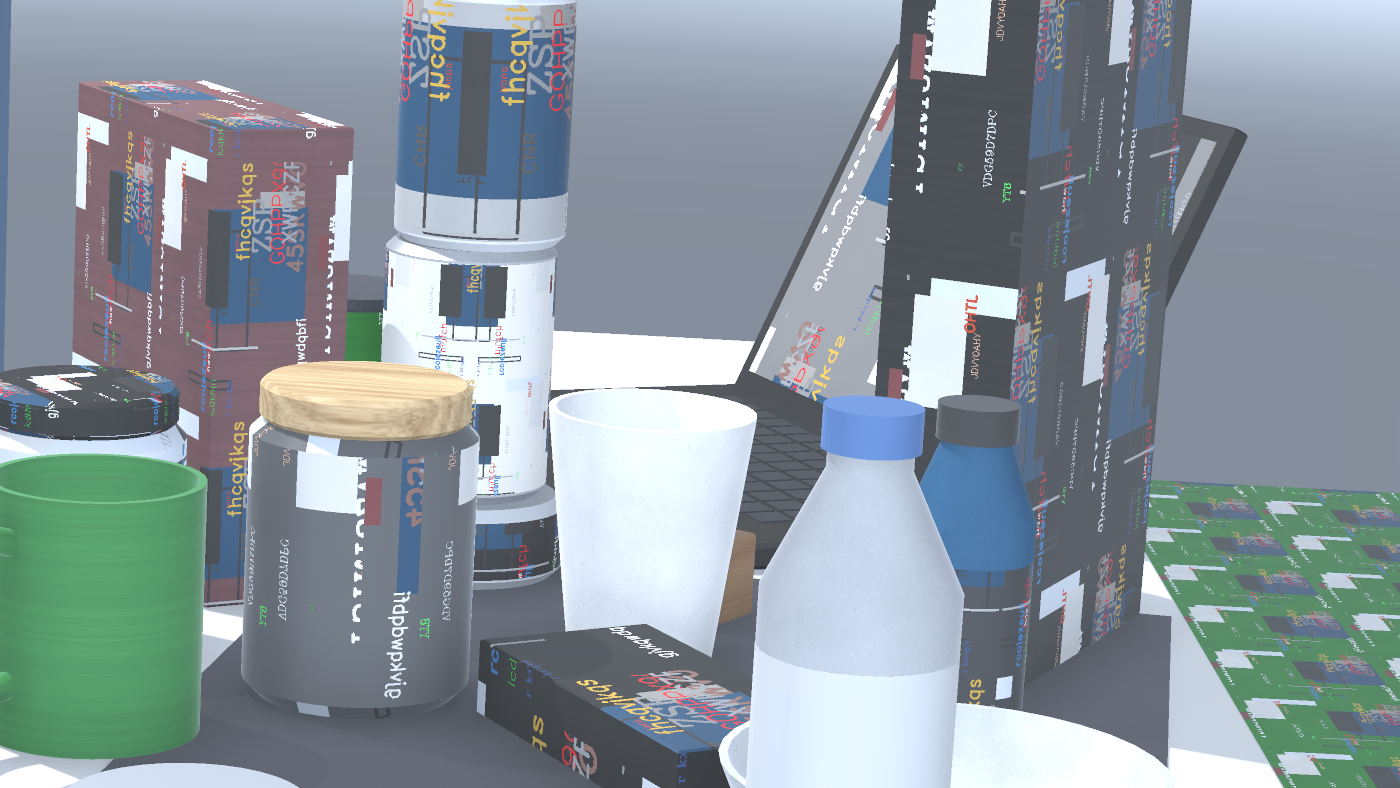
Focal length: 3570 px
### Along the viewing direction, how far away is the box at <616, 703>?
A. 2.1 meters B. 1.3 meters
B.

### What's the depth of the can at <483, 345> in this frame?
A. 1.5 meters B. 0.5 meters C. 1.0 meters D. 0.7 meters
A.

### How far from the camera would you say the jar at <360, 539> is?
A. 2.5 meters B. 4.6 meters C. 1.3 meters D. 8.7 meters
C.

### Camera distance of the cup at <648, 507>?
A. 0.5 meters B. 1.4 meters C. 0.9 meters
B.

### Compute the depth of pixel <1207, 165> in camera coordinates.
A. 1.7 meters B. 1.0 meters
A.

### Give me the depth of pixel <887, 743>.
A. 1.9 meters B. 0.6 meters C. 1.0 meters
C.

### What's the depth of pixel <1351, 636> in this frame?
A. 7.4 meters B. 5.0 meters C. 3.4 meters
B.

### Report the depth value at pixel <171, 739>.
A. 2.5 meters B. 1.3 meters C. 4.9 meters
B.

